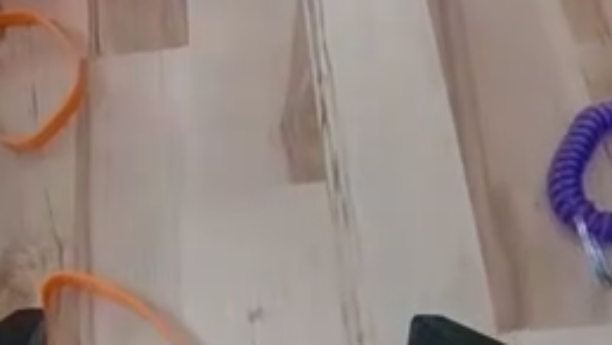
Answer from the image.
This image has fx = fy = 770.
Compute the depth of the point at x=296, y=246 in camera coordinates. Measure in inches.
9.9 in
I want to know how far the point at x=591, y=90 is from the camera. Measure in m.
0.275 m
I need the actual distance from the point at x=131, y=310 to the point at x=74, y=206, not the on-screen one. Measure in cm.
4.5 cm
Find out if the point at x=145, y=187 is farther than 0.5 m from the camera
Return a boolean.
False
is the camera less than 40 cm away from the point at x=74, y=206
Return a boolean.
True
